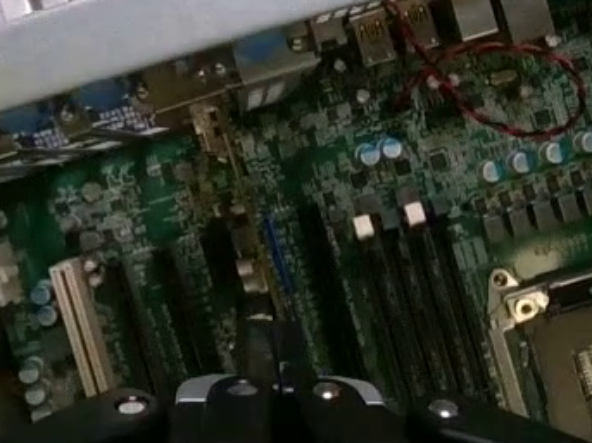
Input: Any idea how far pixel (204, 181) is from pixel (233, 164)? Report lengths in cm. Digits only.
Output: 1.8
Input: Checking: how far is pixel (454, 137) from pixel (263, 61)? Report lengths in cm. Digits only.
Output: 13.9
Input: How far off is pixel (263, 61) from whoever took this picture? Report lengths in cm. Digits only.
Output: 16.7
Input: Judging from the image, how far is pixel (518, 324) from pixel (403, 30)? Report lengths in cm. Digits only.
Output: 12.9
Input: Could you estimate how far pixel (204, 181) is from the camera? Report lengths in cm. Digits only.
Output: 28.1
Input: is the camera less than 39cm away from pixel (518, 324)
Output: Yes
Input: Depth reading at pixel (403, 30)? Report lengths in cm. Digits only.
Output: 26.6
